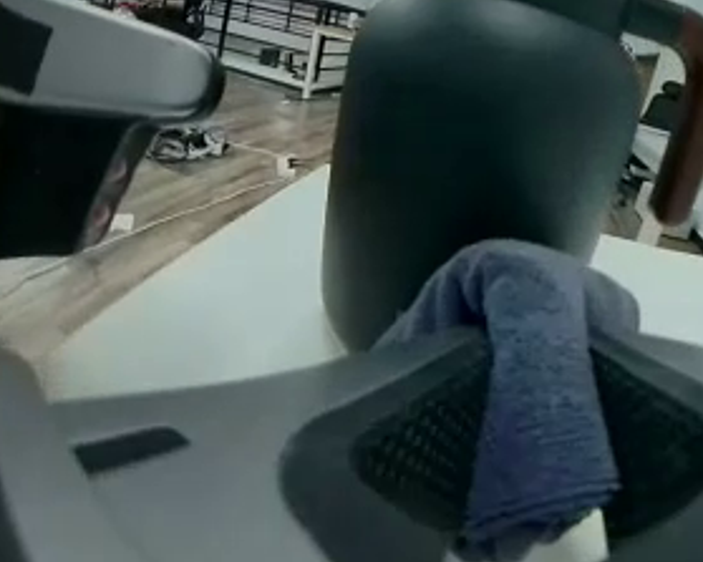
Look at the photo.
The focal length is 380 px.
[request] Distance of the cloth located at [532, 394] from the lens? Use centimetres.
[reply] Around 7.8 cm.
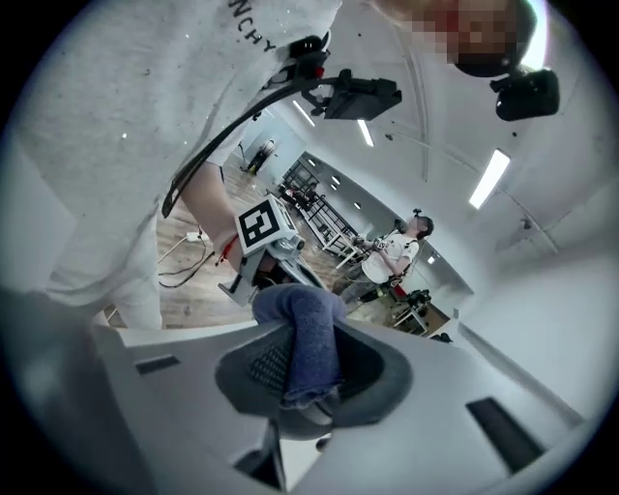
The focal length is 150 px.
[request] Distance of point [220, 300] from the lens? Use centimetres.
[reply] Around 105.1 cm.
